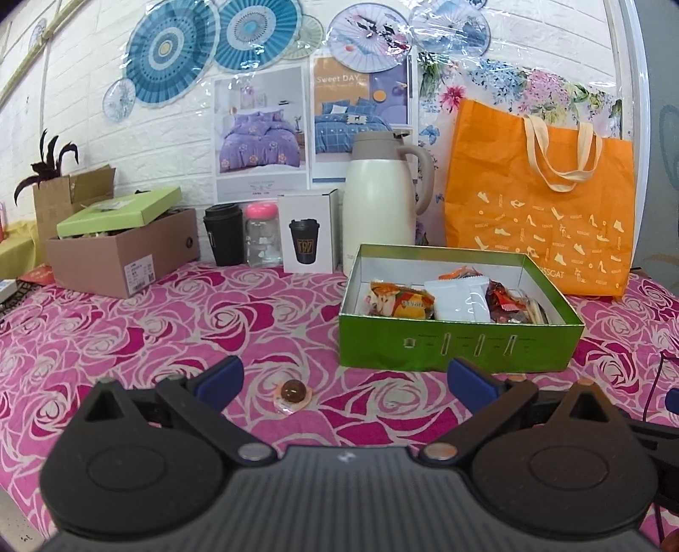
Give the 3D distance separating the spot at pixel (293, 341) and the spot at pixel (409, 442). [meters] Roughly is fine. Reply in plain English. The spot at pixel (293, 341) and the spot at pixel (409, 442) are 0.19 meters apart.
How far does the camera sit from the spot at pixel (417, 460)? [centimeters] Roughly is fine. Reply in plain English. In this image, the depth of the spot at pixel (417, 460) is roughly 6 centimeters.
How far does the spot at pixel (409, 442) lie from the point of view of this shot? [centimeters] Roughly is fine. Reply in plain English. The spot at pixel (409, 442) appears at a camera distance of 24 centimeters.
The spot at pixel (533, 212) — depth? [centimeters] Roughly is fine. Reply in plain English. From the viewpoint of this photo, the spot at pixel (533, 212) is 48 centimeters away.
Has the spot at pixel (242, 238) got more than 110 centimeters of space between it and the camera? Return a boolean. false
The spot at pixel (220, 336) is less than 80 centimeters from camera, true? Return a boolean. true
